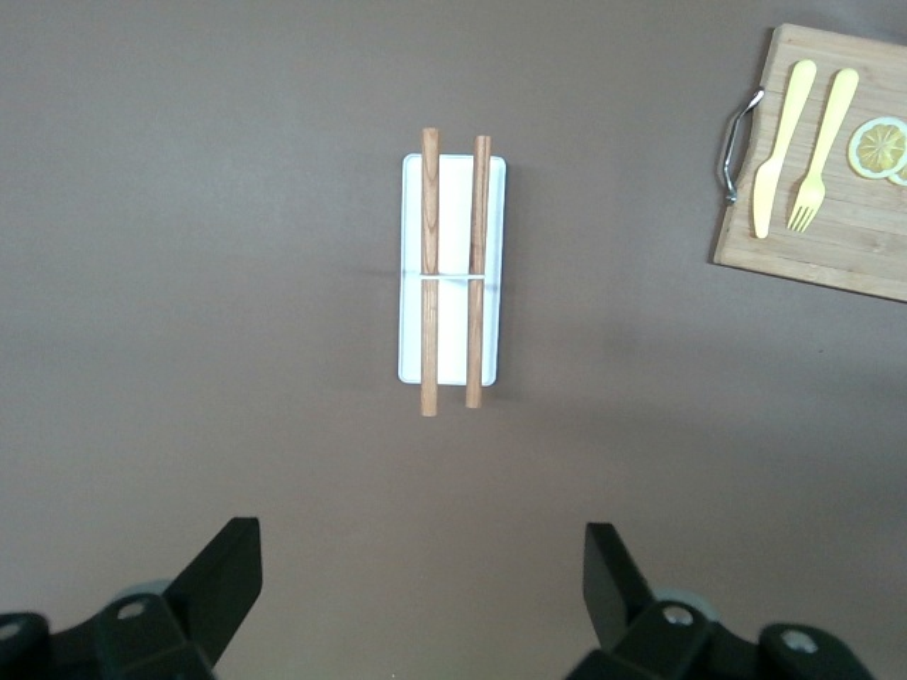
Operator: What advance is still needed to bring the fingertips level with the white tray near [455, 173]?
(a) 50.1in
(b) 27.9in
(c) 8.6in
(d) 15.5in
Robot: (d)
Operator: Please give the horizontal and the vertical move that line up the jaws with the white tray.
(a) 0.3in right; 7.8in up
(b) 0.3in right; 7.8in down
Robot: (a)
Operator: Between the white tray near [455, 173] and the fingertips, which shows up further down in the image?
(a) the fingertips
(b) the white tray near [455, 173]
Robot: (a)
